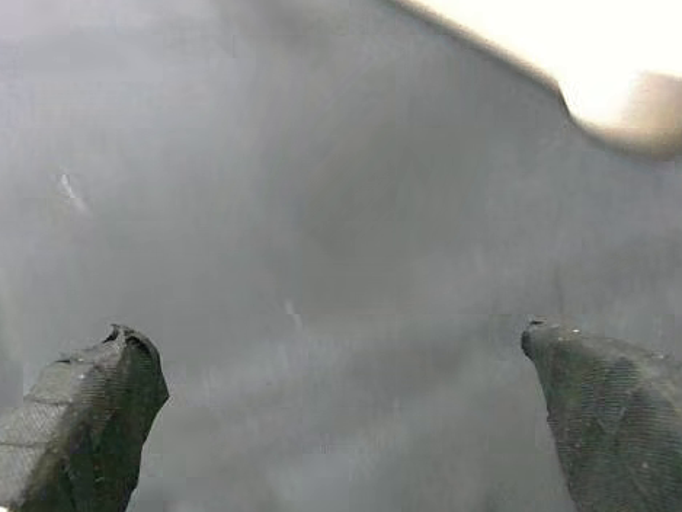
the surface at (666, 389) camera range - 75 mm
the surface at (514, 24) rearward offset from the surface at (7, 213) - 97 mm
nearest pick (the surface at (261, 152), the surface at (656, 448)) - the surface at (656, 448)
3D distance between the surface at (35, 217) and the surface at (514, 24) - 229 mm
